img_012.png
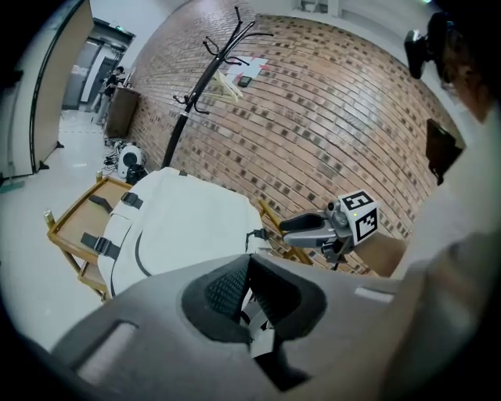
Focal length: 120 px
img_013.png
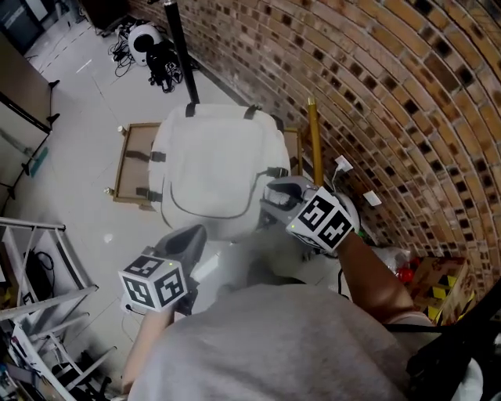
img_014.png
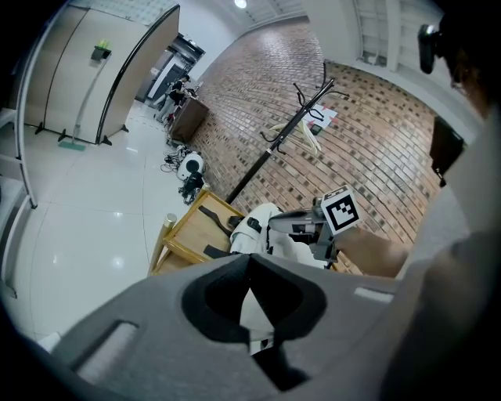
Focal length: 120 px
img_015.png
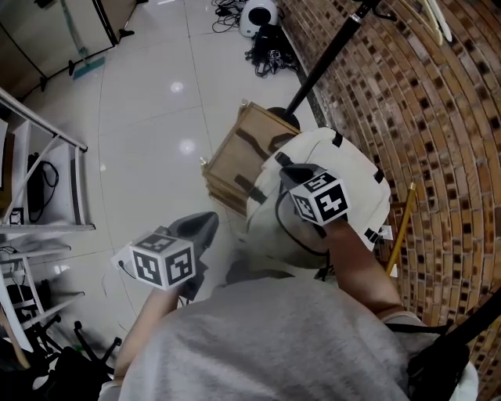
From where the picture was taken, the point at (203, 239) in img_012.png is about 23.9 cm away.
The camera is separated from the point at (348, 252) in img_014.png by 20.3 cm.
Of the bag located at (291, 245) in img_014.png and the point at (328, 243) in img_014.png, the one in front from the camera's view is the point at (328, 243) in img_014.png.
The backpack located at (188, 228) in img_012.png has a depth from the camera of 23.7 cm.
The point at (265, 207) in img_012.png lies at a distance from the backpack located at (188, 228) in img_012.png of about 35.7 cm.
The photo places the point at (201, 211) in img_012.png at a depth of 27.8 cm.
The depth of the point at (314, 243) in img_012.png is 20.1 cm.
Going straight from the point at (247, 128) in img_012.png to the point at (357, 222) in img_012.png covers 80.6 cm.
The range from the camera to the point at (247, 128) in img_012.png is 74.3 cm.
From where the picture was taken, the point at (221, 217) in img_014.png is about 41.8 cm away.
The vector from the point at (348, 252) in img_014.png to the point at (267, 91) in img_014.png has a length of 186.5 cm.
